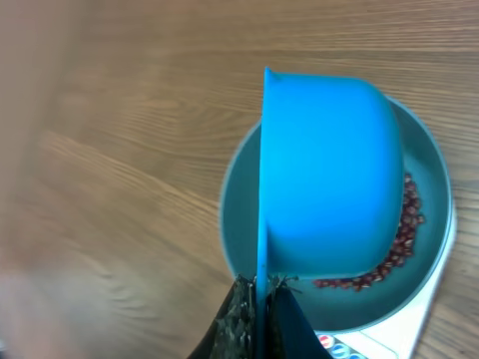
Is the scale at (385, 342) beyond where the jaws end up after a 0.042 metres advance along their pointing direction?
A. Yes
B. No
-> A
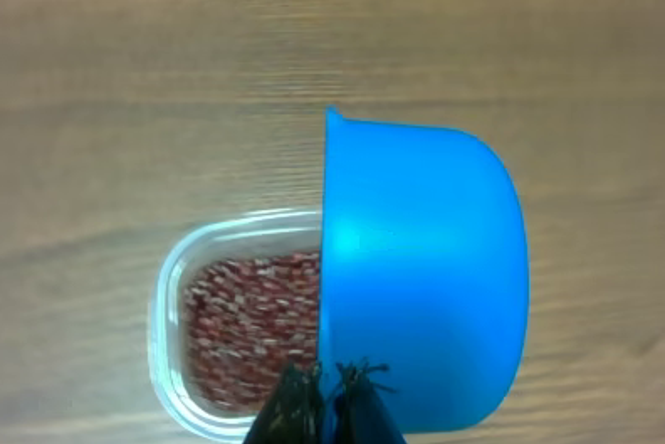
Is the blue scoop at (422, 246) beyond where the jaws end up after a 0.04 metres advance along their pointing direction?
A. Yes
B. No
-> B
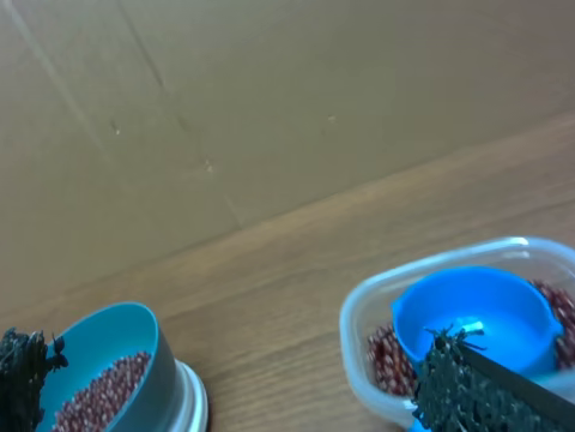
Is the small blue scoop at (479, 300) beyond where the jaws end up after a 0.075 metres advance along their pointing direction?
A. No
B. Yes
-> B
